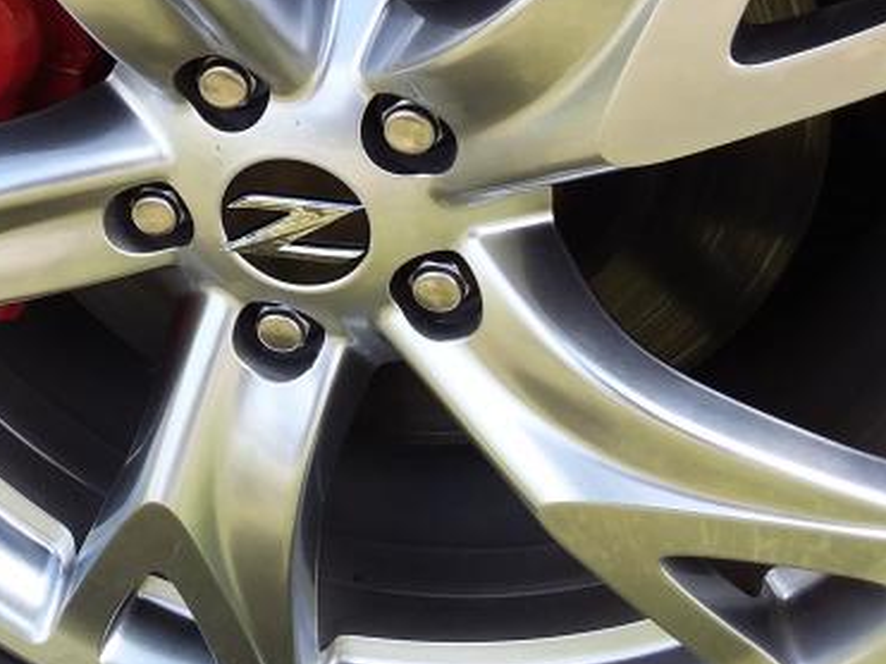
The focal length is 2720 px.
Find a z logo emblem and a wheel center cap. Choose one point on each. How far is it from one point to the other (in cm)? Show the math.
Z logo emblem: pixel (294, 228), depth ≈ 105.0 cm
Wheel center cap: pixel (294, 223), depth ≈ 104.9 cm
Difference across the image ≈ 0.2 cm
Depth difference = 105.0 - 104.9 = 0.1 cm
Total distance = √(difference across the image² + depth difference²) = √(0.2² + 0.1²) = 0.2 cm
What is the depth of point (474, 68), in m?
1.004
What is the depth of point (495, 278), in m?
1.039
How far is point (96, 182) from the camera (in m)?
1.067
